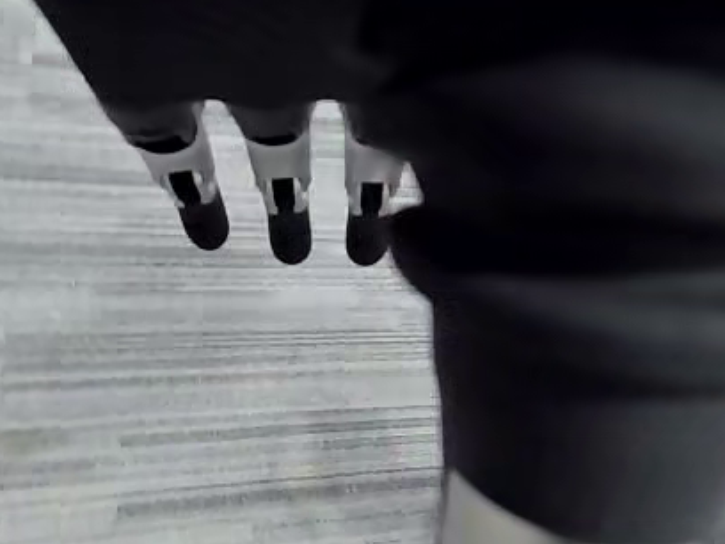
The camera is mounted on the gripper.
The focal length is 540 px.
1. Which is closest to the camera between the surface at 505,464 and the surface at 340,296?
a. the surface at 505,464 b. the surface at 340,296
a. the surface at 505,464
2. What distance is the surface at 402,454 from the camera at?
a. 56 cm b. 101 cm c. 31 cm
a. 56 cm
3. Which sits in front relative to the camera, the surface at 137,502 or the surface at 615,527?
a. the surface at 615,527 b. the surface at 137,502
a. the surface at 615,527
